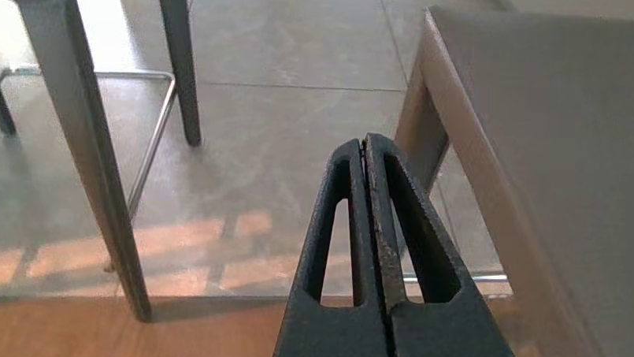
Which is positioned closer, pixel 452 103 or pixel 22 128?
pixel 452 103

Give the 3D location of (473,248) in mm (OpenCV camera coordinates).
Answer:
(304, 135, 971)

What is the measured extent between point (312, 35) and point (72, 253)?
0.898 m

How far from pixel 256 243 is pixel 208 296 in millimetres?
137

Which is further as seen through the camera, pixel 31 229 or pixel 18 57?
pixel 18 57

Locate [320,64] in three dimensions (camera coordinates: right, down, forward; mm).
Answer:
(11, -311, 1373)

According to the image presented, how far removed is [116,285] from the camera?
850 millimetres

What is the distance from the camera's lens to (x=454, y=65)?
0.350 metres

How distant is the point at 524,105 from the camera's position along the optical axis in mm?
319

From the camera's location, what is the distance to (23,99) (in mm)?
1163

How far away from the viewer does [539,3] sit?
1345mm

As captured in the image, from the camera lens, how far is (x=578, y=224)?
0.814 feet

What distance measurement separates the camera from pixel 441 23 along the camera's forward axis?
0.390 meters

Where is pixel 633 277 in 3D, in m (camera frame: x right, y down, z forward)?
(0.145, 0.045, 0.227)

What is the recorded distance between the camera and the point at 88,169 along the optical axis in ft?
1.891

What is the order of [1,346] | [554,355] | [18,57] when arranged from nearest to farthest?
[554,355], [1,346], [18,57]

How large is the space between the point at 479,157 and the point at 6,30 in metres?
1.469

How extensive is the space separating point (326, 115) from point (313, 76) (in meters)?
0.161

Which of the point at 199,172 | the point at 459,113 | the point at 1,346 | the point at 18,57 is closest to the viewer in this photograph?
the point at 459,113

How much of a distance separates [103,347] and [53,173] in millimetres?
409

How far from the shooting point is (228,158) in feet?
3.567

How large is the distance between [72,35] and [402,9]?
132.6 cm
